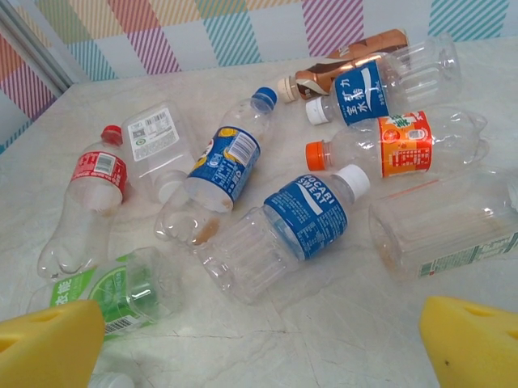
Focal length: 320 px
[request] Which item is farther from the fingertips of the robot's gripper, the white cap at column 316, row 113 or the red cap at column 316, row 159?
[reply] The white cap
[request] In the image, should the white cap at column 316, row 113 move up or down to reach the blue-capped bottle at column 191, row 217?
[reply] Down
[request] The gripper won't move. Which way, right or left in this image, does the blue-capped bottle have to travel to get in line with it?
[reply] Right
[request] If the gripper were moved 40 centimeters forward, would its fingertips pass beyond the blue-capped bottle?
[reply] Yes
